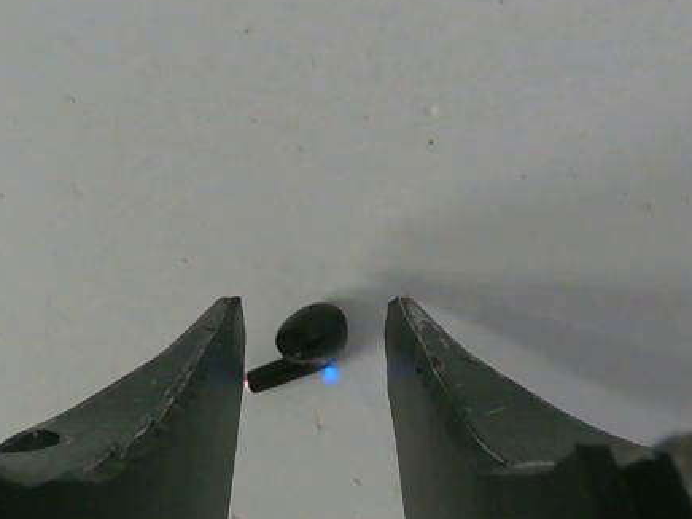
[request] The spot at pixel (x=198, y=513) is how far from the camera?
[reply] Roughly 91 mm from the viewpoint.
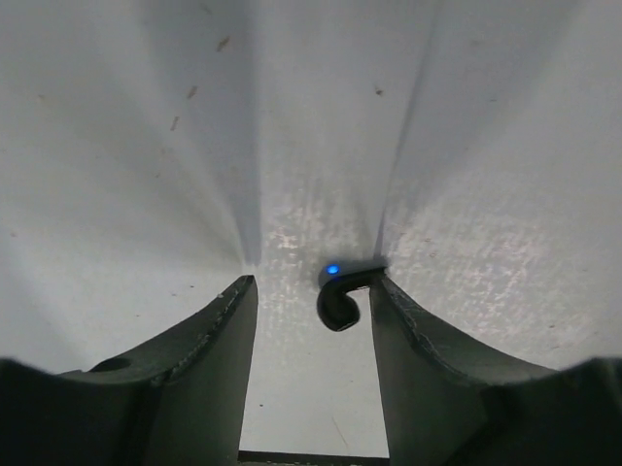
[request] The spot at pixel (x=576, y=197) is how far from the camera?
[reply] Roughly 127 mm from the viewpoint.
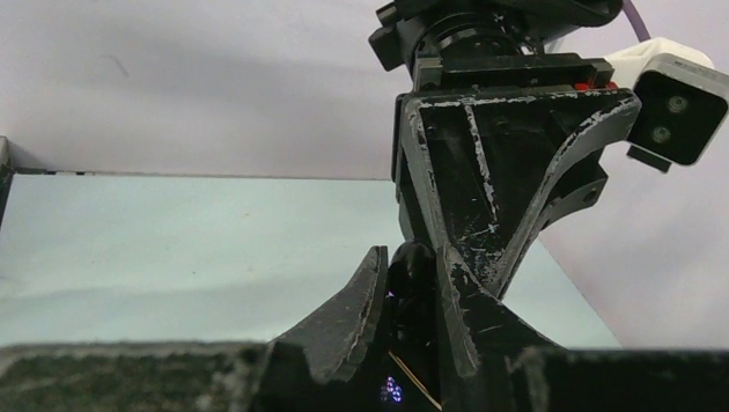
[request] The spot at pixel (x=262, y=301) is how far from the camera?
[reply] Roughly 562 mm from the viewpoint.
